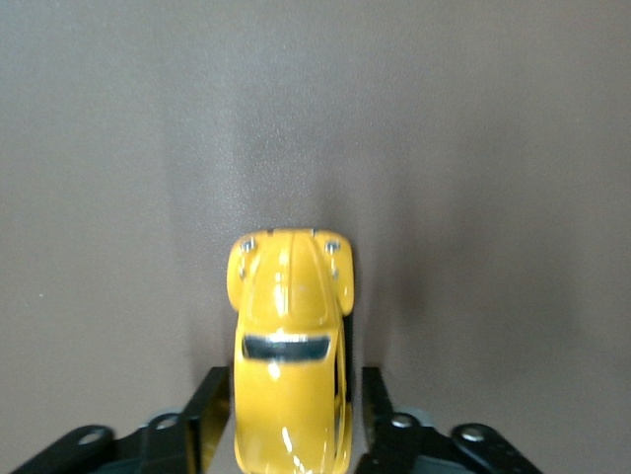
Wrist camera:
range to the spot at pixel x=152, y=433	11.0 centimetres
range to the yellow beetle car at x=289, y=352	12.5 centimetres
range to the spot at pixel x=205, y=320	16.0 centimetres
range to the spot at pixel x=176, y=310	16.0 centimetres
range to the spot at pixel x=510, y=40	14.1 centimetres
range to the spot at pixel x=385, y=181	14.9 centimetres
